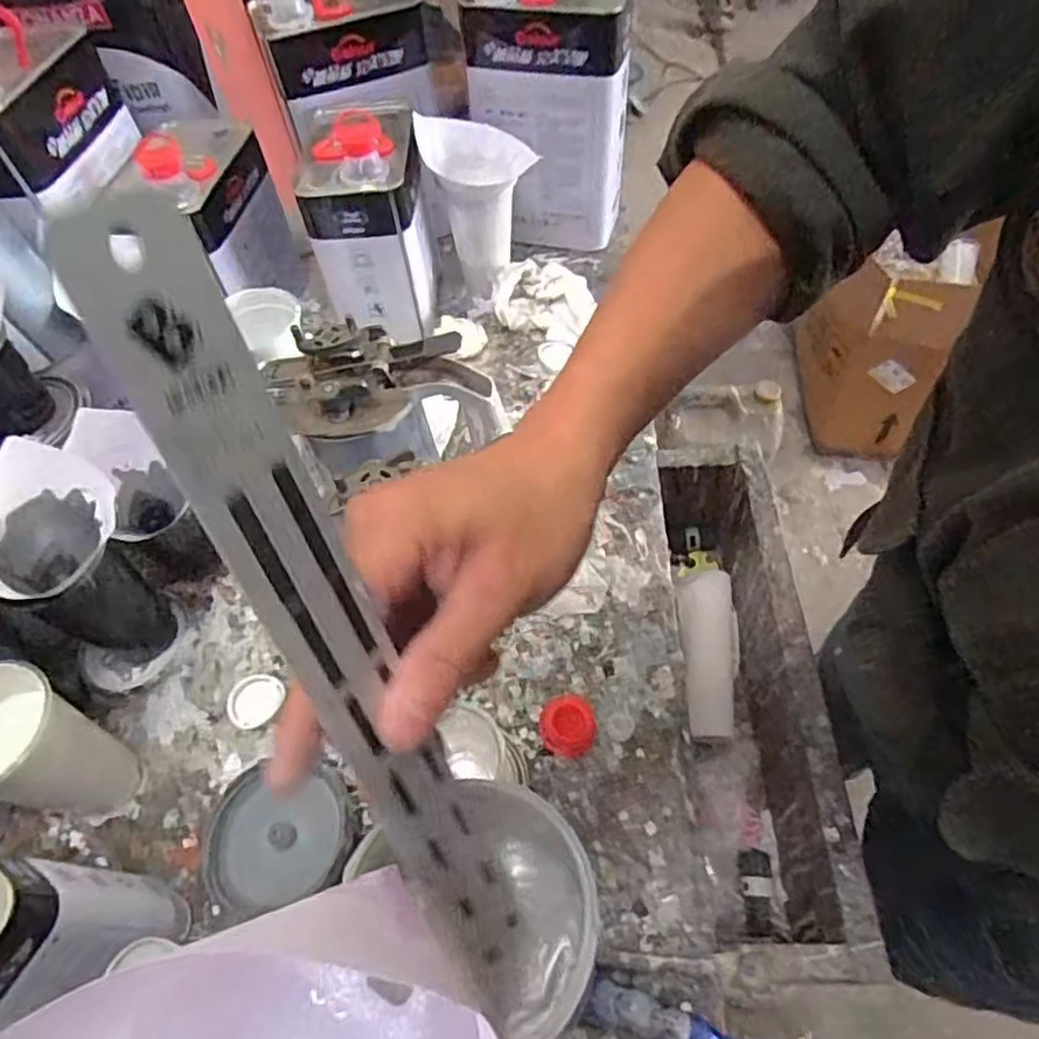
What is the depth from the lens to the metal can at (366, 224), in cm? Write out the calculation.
Opposite edges: (360, 106), (397, 342)
Real span across the line of sight ~ 25.9 cm
Apparent span = sqrt((397 - 360)**2 + (342 - 106)**2) = 239 px
Focal length ~ 700 px
Depth = focal length * real span / apparent span = 700 * 25.9 / 239 = 75.9 cm
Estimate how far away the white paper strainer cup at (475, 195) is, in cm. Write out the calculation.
Opposite edges: (420, 114), (486, 299)
Real span across the line of sight ~ 22.0 cm
Apparent span = sqrt((486 - 420)**2 + (299 - 114)**2) = 196 px
Depth = focal length * real span / apparent span = 700 * 22.0 / 196 = 78.6 cm
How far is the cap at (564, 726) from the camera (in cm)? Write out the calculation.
Opposite edges: (568, 694), (568, 759)
Real span across the line of sight ~ 4.9 cm
Apparent span = 759 - 694 = 65 px
Depth = focal length * real span / apparent span = 700 * 4.9 / 65 = 52.8 cm
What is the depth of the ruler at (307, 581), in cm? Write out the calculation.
Opposite edges: (93, 197), (501, 961)
Real span across the line of sight ~ 26.0 cm
Apparent span = sqrt((501 - 93)**2 + (961 - 197)**2) = 866 px
Depth = focal length * real span / apparent span = 700 * 26.0 / 866 = 21.0 cm
